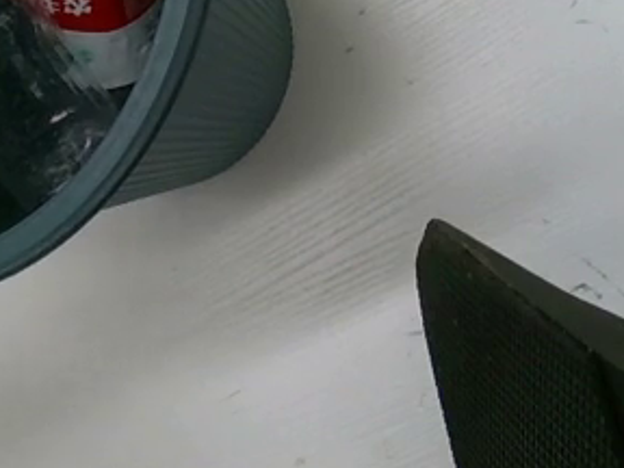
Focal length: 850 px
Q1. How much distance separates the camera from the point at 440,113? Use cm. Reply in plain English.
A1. Looking through the camera, the point at 440,113 is about 47.2 centimetres away.

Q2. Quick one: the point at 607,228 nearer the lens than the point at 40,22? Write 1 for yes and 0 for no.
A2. 0

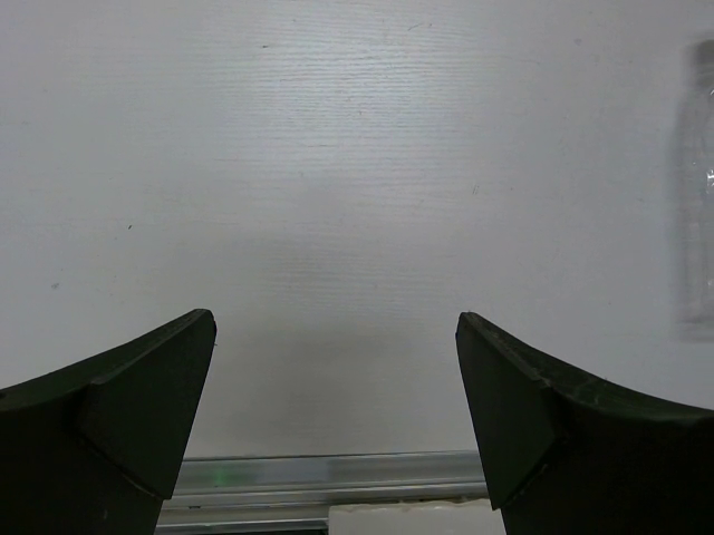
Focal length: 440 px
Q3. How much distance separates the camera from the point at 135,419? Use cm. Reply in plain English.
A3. Looking through the camera, the point at 135,419 is about 9.9 centimetres away.

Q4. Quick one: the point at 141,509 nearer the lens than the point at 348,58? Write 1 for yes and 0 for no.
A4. 1

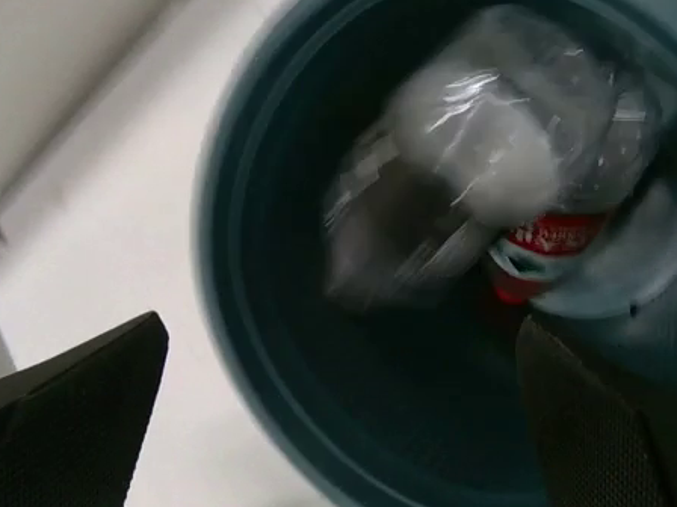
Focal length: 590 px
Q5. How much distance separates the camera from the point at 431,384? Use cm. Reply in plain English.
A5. Looking through the camera, the point at 431,384 is about 32.1 centimetres away.

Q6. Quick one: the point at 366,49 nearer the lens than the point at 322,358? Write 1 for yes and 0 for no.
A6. 1

